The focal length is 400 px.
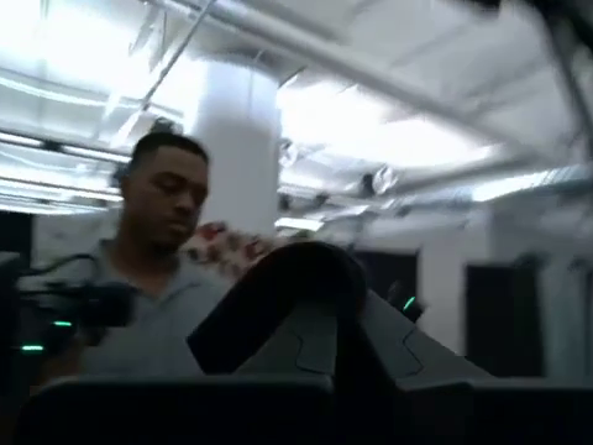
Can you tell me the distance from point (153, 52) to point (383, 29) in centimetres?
165.0

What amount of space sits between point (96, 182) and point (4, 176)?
0.829 meters

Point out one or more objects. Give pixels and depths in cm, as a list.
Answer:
- person (153,258): 71.4 cm

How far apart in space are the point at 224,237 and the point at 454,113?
7.423ft

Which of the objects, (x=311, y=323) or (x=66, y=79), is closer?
(x=311, y=323)

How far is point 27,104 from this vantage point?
3370 millimetres

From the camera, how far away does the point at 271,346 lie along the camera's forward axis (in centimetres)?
6.7

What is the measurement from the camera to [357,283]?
0.325 ft

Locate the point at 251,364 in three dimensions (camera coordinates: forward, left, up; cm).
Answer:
(6.2, 0.7, -2.2)

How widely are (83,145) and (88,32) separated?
1.272 metres

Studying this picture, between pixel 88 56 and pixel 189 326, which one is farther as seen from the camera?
pixel 88 56

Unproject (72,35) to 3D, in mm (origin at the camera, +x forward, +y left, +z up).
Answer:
(2791, 1570, 1309)

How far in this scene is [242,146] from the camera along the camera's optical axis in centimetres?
286.6

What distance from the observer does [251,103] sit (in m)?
2.977

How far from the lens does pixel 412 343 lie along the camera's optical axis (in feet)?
0.223

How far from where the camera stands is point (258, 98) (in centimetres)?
301.3

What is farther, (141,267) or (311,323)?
(141,267)

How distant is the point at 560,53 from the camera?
1.856 feet
